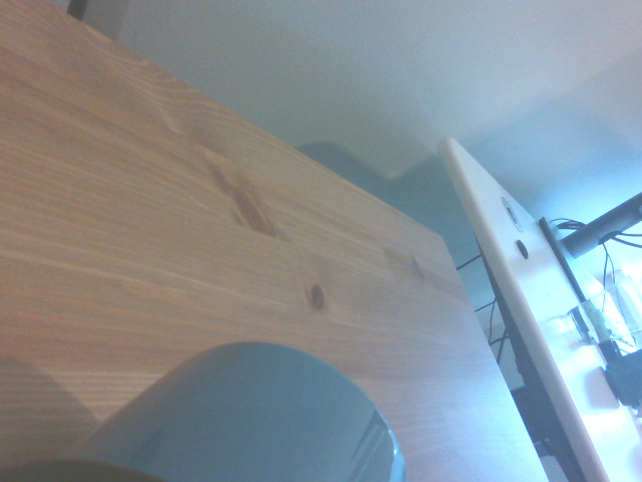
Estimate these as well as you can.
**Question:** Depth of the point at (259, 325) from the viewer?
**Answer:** The point at (259, 325) sits about 28.3 centimeters away.

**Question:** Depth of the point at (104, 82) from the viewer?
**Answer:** The point at (104, 82) sits about 27.5 centimeters away.

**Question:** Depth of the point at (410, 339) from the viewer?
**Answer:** The point at (410, 339) sits about 42.5 centimeters away.

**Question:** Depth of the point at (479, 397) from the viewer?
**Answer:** The point at (479, 397) sits about 48.5 centimeters away.

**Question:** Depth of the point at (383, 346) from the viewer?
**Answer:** The point at (383, 346) sits about 38.4 centimeters away.

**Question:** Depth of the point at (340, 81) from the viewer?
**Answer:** The point at (340, 81) sits about 74.9 centimeters away.

